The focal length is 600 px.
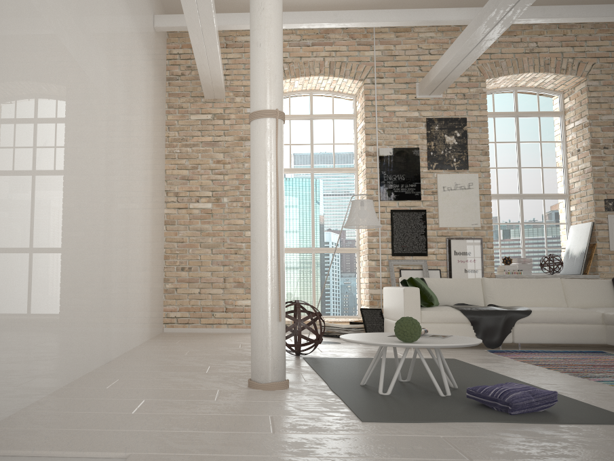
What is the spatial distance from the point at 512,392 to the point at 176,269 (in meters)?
6.07

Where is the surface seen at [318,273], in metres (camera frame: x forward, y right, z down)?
(9.65, 0.17, 0.67)

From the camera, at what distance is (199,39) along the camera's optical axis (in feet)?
22.3

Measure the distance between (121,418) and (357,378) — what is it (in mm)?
2026

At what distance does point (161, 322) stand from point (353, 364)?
155 inches

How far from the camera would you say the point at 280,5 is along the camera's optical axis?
4.36 m

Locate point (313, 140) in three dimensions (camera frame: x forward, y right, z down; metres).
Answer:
(9.81, 0.09, -1.45)

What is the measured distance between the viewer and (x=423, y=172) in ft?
30.3

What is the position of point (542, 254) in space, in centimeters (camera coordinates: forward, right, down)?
(999, 358, 36)

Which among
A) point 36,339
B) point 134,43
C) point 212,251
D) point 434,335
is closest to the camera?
point 36,339

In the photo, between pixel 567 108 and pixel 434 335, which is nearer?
pixel 434 335

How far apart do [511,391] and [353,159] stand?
21.8 ft

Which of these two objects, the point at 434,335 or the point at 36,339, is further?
the point at 434,335

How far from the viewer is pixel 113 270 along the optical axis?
5.47 metres

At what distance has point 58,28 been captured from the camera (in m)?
3.81

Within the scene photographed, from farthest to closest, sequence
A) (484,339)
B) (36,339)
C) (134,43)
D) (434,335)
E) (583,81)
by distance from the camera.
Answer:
(583,81) > (484,339) > (134,43) > (434,335) > (36,339)

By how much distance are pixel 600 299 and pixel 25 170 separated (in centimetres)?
692

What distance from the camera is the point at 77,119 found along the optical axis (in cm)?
428

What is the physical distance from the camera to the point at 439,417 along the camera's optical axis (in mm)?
3318

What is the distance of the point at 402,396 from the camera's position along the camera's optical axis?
12.8 ft

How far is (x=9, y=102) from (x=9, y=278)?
0.94 meters

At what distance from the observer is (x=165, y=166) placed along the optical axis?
8879 mm
